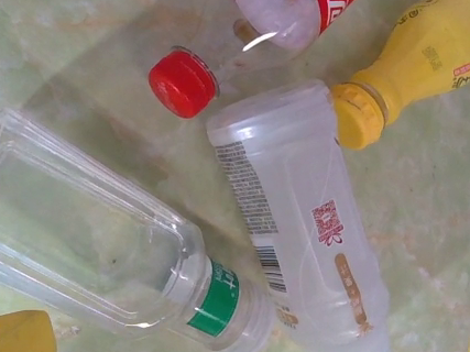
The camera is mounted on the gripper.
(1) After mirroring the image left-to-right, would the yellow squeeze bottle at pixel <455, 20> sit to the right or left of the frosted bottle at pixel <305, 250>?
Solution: left
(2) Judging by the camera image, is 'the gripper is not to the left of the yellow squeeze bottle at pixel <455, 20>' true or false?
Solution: false
